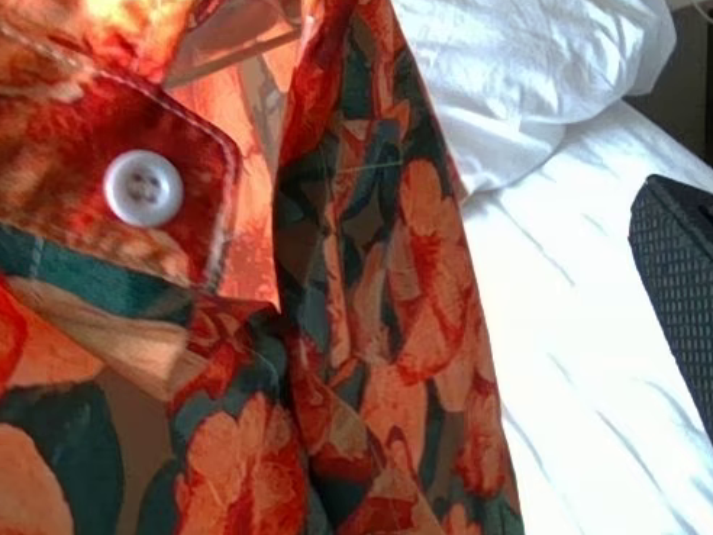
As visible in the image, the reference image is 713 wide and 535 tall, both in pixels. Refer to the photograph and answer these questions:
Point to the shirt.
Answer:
(71, 161)

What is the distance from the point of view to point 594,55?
3.630 feet

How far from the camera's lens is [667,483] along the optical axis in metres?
0.752

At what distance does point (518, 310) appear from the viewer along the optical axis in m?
0.940

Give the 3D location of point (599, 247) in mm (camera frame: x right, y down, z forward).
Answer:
(232, -21, 992)

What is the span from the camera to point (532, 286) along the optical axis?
96.5cm

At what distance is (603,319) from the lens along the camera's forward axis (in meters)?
0.908

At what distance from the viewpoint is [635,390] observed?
0.833 metres

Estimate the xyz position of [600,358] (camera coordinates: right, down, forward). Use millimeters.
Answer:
(205, 80, 871)

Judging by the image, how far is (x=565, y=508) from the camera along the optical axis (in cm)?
74.8

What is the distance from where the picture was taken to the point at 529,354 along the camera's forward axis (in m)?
0.891
